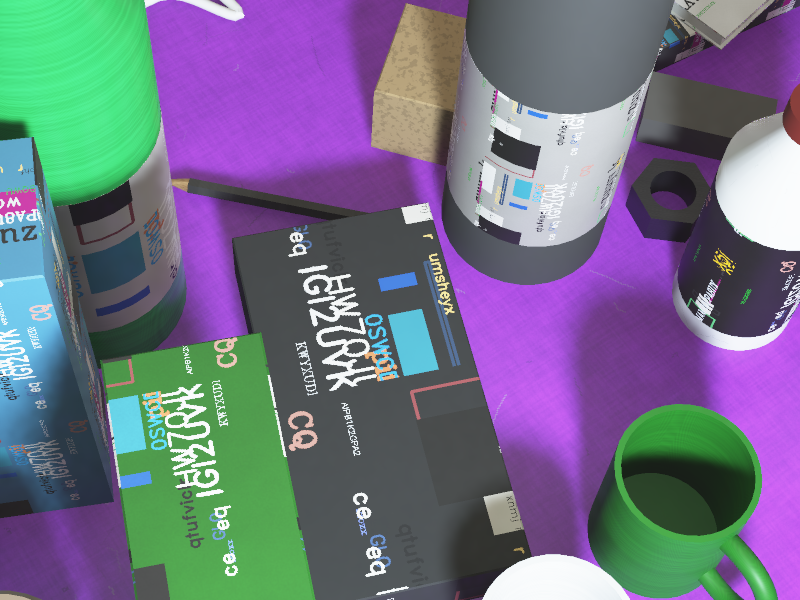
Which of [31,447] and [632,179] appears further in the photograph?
[632,179]

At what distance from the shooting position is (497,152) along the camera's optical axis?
28.91 inches

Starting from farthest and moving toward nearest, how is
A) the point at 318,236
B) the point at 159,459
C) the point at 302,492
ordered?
1. the point at 318,236
2. the point at 302,492
3. the point at 159,459

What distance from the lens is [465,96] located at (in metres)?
0.732

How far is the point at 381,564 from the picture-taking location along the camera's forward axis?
0.713m

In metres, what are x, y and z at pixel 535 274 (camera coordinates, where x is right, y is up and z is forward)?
(0.070, 0.013, 0.819)

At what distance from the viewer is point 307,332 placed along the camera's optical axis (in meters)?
0.768

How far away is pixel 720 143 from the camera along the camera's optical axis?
85.9cm

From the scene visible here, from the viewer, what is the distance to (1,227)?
0.574 metres

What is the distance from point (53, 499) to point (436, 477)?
0.595ft

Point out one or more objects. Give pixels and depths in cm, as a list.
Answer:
- block (697, 115): 85.9 cm

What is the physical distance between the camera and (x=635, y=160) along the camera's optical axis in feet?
2.854

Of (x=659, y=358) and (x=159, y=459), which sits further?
(x=659, y=358)

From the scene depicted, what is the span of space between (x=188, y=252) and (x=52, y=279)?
0.775 feet

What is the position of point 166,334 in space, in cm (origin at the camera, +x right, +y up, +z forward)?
(-11.9, -1.8, 80.1)

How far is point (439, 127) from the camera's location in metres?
0.832

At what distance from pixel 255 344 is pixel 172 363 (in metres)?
0.030

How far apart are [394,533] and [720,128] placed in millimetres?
299
